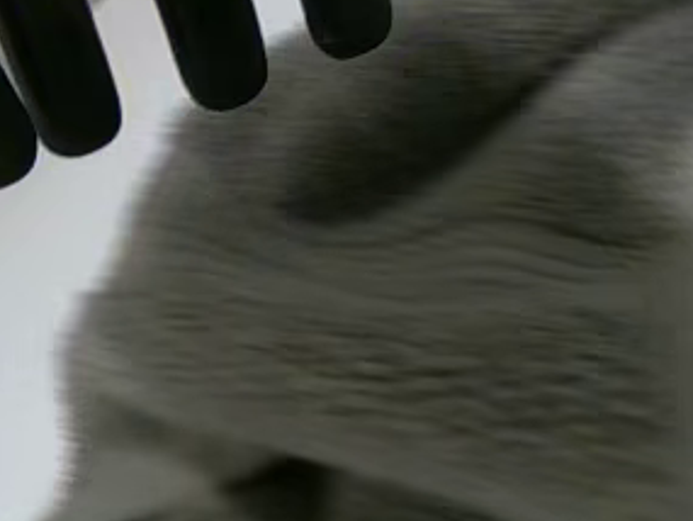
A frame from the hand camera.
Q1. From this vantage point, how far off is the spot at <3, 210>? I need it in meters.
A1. roughly 0.490 m

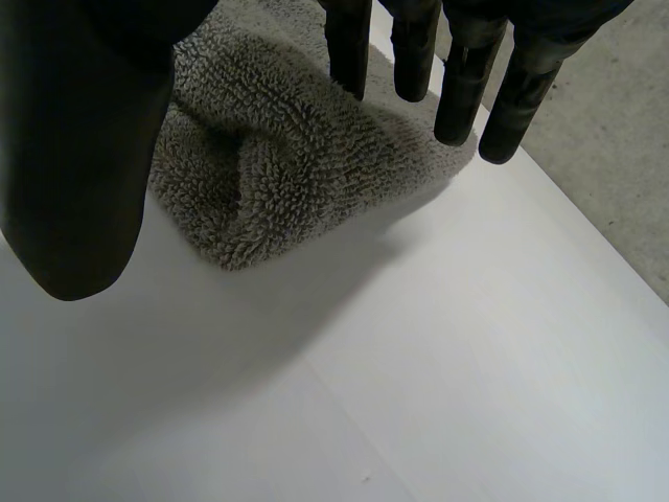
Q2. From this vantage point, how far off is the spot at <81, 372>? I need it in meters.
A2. roughly 0.100 m

